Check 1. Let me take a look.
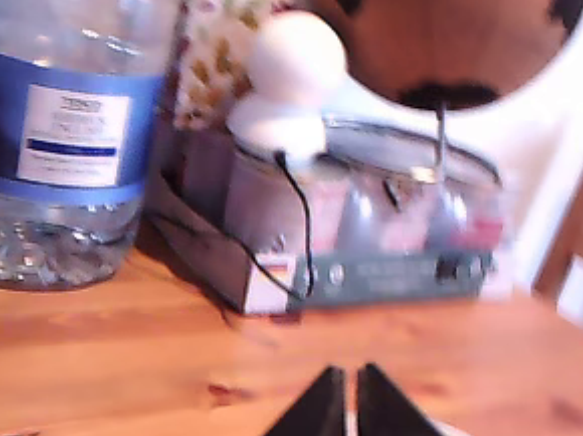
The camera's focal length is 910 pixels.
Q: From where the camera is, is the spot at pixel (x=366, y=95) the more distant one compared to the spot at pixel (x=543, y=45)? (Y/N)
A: Y.
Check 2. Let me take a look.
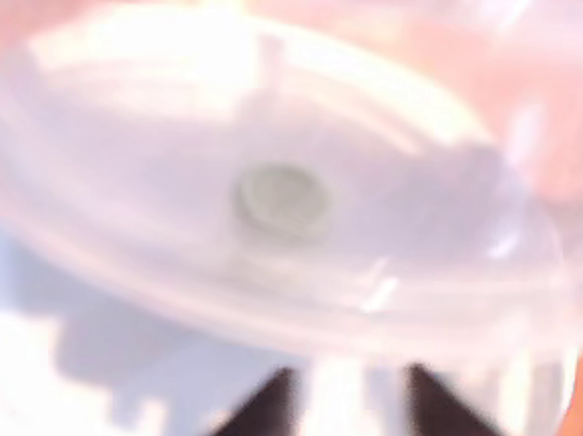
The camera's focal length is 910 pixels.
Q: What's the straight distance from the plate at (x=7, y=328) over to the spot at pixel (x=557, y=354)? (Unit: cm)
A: 15.6 centimetres.
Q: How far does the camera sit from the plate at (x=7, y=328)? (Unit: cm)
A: 23.6 centimetres.
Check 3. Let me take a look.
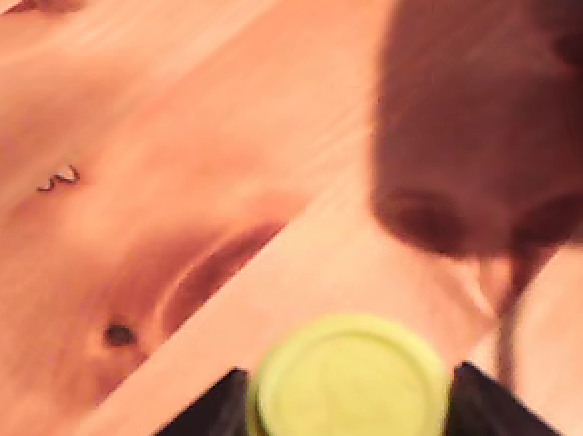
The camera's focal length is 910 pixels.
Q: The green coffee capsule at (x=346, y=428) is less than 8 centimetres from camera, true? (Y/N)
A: N.
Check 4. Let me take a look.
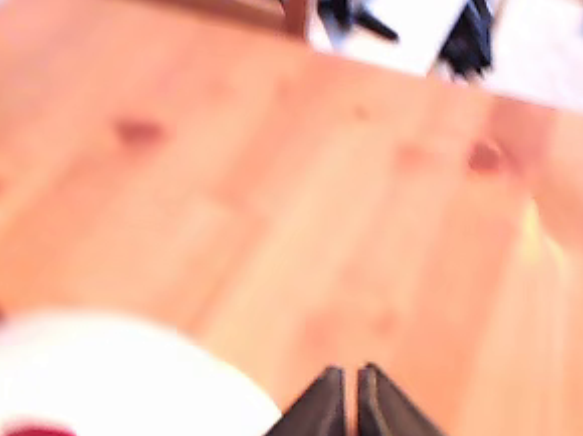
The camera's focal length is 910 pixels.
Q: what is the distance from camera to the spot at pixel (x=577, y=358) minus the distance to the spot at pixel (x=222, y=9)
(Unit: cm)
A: -37.7 centimetres.
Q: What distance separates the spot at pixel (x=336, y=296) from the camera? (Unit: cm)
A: 50.5 centimetres.
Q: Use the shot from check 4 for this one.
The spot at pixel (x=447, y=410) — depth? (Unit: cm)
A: 44.9 centimetres.
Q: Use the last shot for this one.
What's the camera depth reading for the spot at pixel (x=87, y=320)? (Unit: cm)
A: 42.7 centimetres.
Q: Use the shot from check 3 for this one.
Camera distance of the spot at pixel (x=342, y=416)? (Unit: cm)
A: 12.2 centimetres.
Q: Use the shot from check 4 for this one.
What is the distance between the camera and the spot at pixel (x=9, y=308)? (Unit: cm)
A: 48.7 centimetres.
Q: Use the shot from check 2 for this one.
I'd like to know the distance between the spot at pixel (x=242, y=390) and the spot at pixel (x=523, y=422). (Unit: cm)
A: 7.9 centimetres.
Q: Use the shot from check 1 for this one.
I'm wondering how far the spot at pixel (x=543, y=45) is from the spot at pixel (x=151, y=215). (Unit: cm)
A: 38.8 centimetres.
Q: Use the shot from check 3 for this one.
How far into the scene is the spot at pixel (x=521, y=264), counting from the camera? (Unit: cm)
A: 19.2 centimetres.
